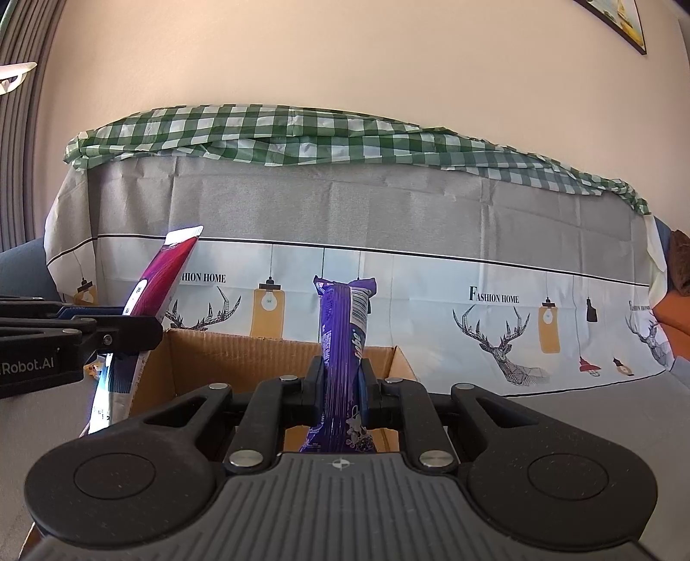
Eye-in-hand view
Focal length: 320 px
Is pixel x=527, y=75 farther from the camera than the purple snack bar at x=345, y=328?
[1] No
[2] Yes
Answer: [2]
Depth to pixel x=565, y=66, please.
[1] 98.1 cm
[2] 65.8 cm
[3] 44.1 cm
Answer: [2]
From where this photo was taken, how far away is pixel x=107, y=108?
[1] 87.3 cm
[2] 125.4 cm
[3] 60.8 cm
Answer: [3]
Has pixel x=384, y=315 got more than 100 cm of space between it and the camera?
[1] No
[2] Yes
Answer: [1]
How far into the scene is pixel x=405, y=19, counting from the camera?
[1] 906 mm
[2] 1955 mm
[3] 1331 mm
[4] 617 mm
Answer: [4]
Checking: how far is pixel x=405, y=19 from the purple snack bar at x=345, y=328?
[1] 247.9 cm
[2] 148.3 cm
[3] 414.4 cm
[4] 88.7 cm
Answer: [4]
